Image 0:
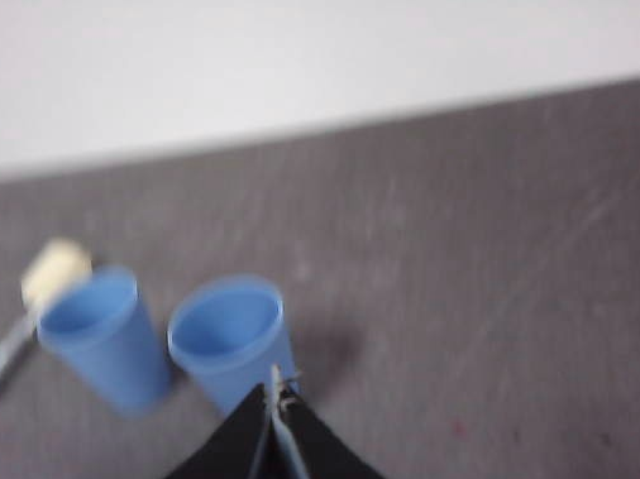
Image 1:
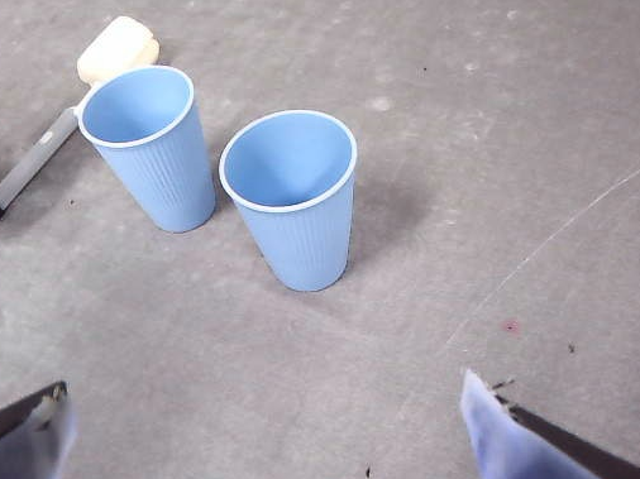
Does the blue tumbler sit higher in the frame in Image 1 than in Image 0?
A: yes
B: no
A
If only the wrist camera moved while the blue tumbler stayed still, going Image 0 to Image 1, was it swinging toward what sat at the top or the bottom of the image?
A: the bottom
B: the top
A
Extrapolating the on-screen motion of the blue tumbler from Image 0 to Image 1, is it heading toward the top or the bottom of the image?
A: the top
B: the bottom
A
